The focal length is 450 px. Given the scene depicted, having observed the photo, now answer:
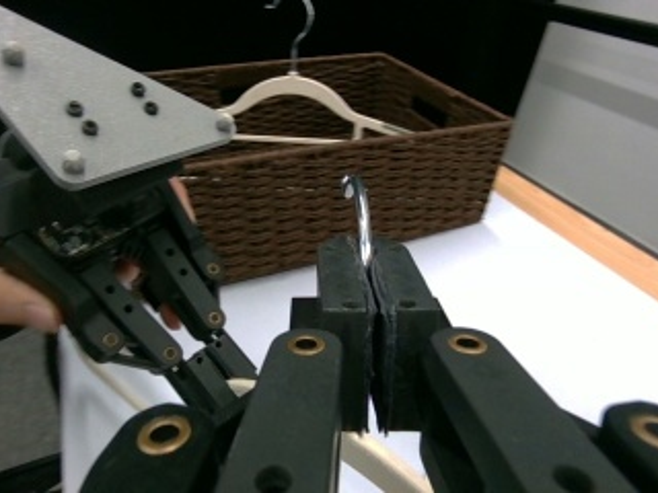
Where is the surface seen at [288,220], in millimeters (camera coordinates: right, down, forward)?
(-35, -22, 389)

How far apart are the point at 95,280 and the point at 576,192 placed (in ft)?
5.398

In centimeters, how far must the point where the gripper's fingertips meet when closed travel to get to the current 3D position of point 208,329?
9.4

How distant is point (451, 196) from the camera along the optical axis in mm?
458

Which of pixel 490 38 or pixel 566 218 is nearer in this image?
pixel 566 218

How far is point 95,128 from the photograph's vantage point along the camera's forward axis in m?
0.126

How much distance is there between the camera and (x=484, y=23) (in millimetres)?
1294

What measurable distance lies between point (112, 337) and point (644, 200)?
1585 mm

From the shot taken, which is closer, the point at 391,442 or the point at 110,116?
the point at 110,116

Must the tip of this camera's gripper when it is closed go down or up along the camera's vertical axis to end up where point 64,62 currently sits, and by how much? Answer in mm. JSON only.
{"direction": "up", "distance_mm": 61}

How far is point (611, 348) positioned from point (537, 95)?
54.21 inches

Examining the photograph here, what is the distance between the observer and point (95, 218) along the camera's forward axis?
0.548 feet

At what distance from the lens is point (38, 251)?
0.154 m

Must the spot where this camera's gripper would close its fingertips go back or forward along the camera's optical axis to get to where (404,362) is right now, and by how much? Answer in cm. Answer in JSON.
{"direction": "back", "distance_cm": 3.2}

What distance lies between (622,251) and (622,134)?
105.6cm

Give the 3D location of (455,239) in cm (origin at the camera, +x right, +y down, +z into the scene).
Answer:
(13.5, -0.8, 48.1)

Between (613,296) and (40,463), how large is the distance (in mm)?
586

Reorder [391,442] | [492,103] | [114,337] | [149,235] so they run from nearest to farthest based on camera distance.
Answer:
[114,337] → [149,235] → [391,442] → [492,103]

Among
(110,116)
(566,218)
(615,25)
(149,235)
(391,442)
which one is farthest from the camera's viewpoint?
(615,25)

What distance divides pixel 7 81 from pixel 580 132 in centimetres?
162.6

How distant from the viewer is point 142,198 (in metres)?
0.180

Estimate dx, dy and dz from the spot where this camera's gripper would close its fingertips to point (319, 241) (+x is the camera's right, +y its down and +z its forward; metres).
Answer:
(-0.015, -0.011, 0.303)

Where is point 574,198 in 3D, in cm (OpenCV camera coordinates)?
(83.5, -16.4, 153.0)

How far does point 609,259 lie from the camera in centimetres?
49.3

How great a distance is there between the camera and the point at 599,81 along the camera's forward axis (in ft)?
4.416

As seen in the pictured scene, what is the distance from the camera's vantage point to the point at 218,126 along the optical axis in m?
0.150
